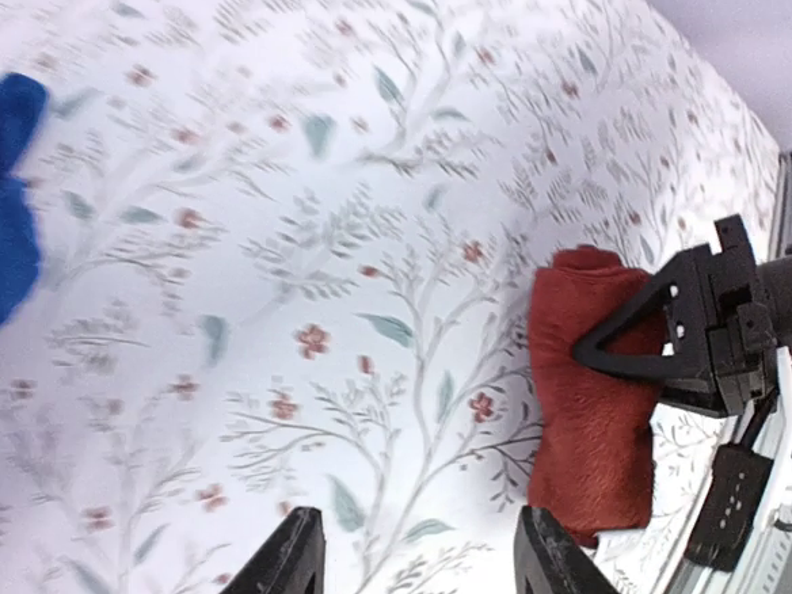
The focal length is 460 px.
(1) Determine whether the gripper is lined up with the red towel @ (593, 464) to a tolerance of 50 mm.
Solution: No.
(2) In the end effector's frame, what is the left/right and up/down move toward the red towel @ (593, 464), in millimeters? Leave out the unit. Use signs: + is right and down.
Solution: 77, 62
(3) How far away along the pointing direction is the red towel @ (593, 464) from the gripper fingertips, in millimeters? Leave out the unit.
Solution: 75
